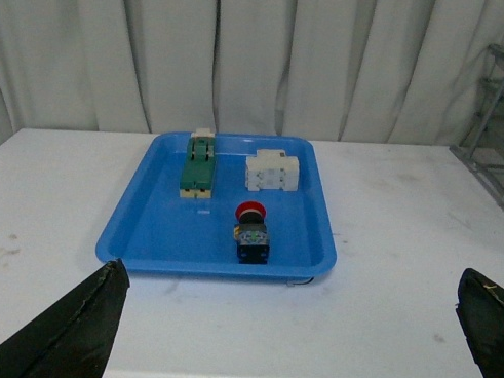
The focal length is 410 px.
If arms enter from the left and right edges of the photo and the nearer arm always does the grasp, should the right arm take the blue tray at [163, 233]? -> no
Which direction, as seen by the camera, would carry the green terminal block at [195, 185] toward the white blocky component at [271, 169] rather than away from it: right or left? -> right
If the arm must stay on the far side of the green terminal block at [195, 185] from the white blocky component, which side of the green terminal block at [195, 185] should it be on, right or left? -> left
